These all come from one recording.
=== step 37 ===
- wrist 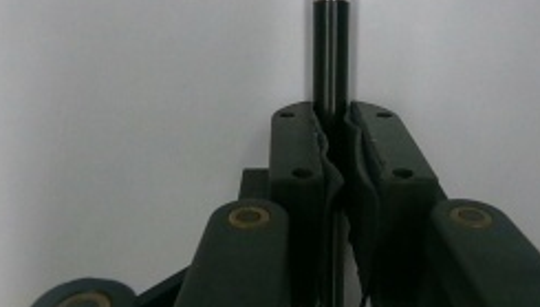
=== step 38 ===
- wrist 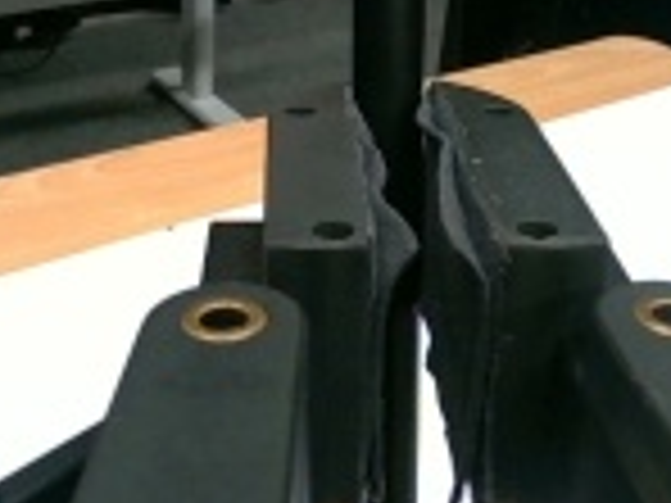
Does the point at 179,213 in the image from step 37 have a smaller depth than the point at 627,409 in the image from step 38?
No
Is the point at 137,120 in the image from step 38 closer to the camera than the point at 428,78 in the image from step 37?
No
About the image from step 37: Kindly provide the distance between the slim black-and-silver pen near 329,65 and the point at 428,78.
Approximately 2.2 cm
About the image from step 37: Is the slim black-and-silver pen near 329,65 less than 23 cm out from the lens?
Yes
